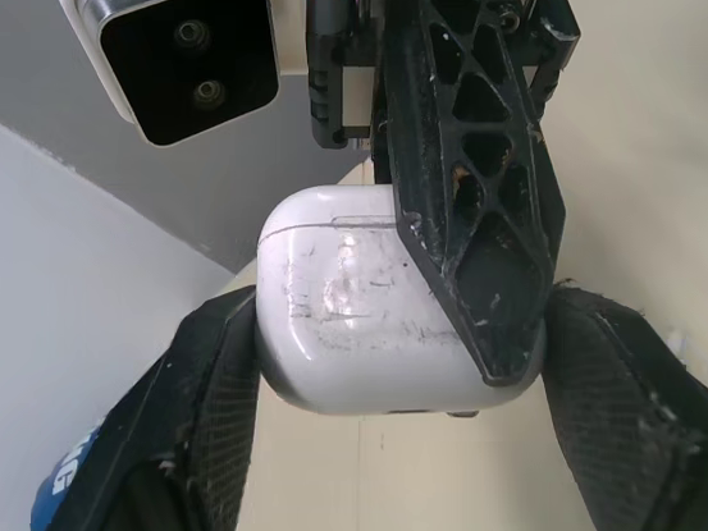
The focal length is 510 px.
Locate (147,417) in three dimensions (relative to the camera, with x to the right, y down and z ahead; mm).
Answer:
(-25, 19, 62)

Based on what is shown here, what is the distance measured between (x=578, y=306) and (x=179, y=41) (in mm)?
106

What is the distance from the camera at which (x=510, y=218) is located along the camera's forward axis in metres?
0.079

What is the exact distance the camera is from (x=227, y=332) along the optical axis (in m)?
0.079

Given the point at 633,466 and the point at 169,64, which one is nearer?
the point at 633,466

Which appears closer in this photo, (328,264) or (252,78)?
(328,264)

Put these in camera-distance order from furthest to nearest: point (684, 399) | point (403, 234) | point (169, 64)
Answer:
point (169, 64) → point (403, 234) → point (684, 399)

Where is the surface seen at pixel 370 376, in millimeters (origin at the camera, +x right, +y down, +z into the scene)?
(3, 18, 83)

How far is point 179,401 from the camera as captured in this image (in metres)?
0.064

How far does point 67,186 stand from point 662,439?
897mm

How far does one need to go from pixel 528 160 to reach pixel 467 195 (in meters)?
0.012

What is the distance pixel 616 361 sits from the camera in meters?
0.068

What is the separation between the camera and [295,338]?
85 millimetres

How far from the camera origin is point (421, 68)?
0.296 feet

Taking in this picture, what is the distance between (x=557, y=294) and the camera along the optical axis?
8.9 cm

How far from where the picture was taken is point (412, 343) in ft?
0.272

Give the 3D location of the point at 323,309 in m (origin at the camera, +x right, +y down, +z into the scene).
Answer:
(-0.005, 0.007, 0.086)

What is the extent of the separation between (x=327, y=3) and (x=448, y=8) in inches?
1.01

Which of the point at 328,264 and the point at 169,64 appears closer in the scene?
the point at 328,264

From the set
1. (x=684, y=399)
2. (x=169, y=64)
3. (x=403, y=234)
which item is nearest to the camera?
(x=684, y=399)

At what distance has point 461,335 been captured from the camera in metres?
0.080

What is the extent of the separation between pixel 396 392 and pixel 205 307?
3.6 cm

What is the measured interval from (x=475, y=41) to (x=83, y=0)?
86 mm
